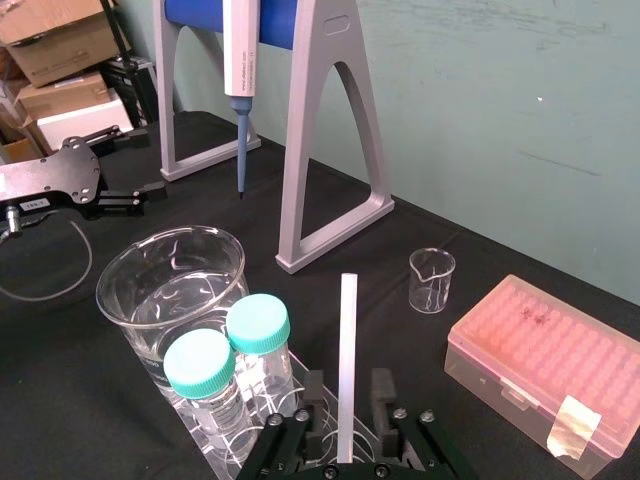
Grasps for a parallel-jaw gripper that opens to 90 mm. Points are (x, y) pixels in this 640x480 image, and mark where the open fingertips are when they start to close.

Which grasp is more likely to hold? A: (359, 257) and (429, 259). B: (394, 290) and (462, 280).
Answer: B

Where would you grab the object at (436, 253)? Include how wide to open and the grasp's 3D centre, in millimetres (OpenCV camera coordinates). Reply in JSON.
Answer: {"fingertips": [[396, 281], [462, 292]], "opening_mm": 60, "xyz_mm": [96, 37, 362]}

